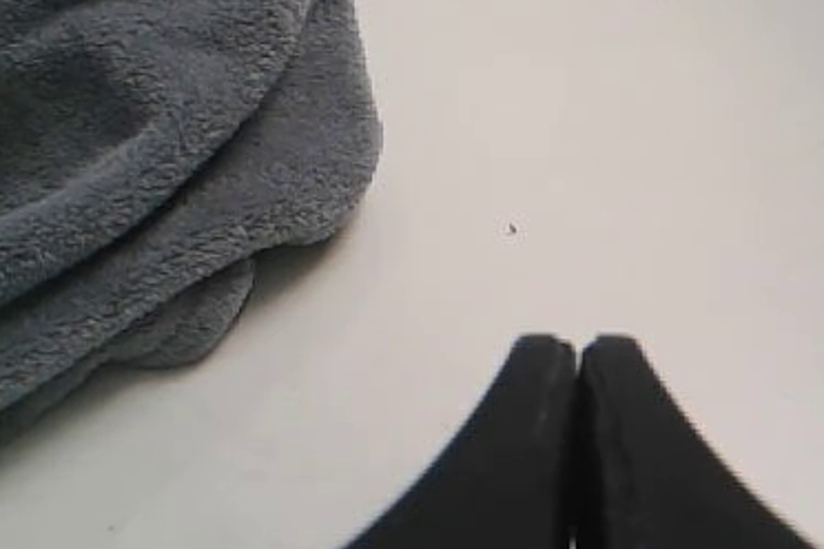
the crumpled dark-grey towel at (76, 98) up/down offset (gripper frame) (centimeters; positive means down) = 2.6
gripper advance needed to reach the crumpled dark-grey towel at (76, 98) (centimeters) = 22.9
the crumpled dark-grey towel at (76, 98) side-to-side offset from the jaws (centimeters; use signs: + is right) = -15.0
